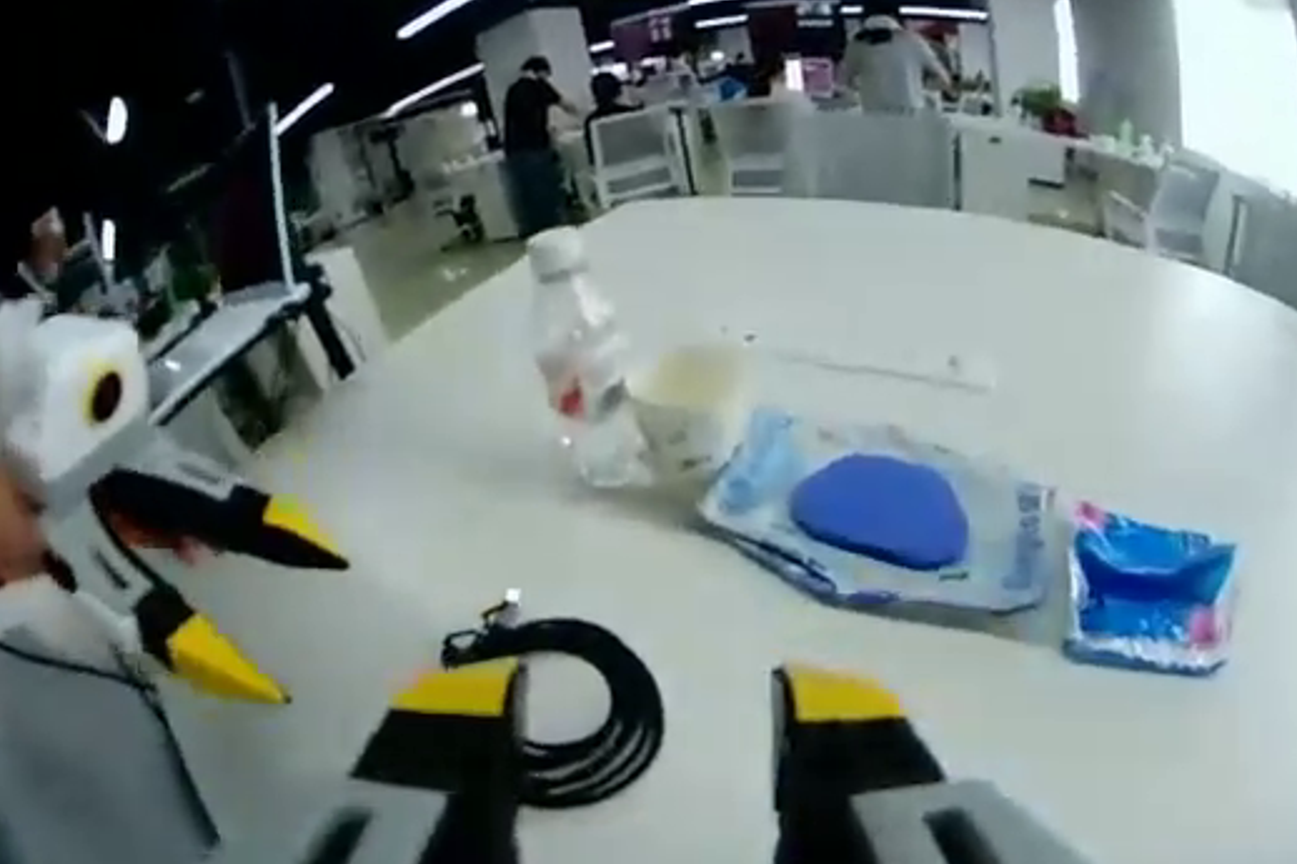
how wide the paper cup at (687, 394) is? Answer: About 63 mm
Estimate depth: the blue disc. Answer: About 288 mm
